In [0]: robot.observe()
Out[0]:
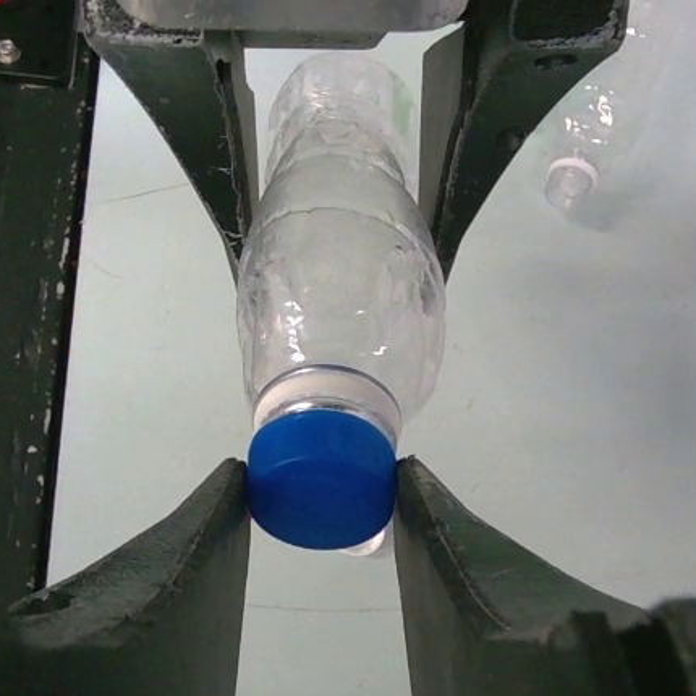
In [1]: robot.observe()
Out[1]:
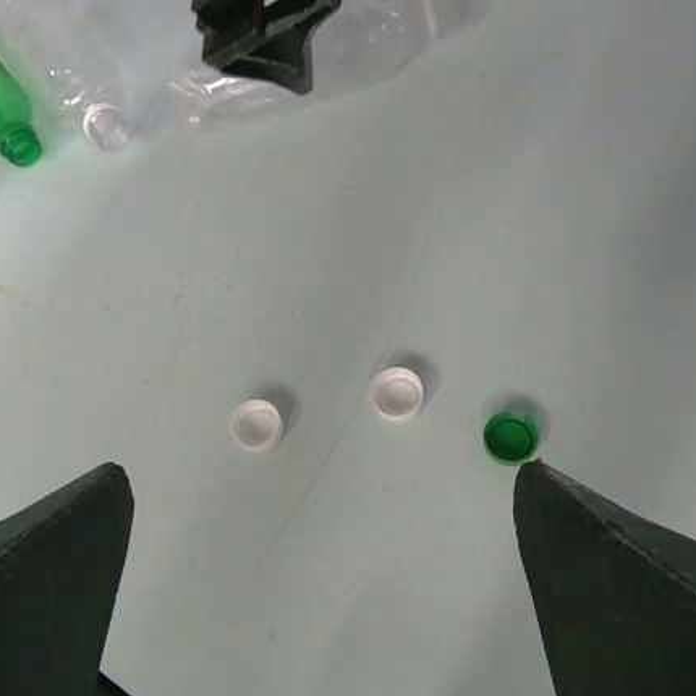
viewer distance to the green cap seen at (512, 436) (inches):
15.5
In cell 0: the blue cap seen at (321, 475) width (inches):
1.1
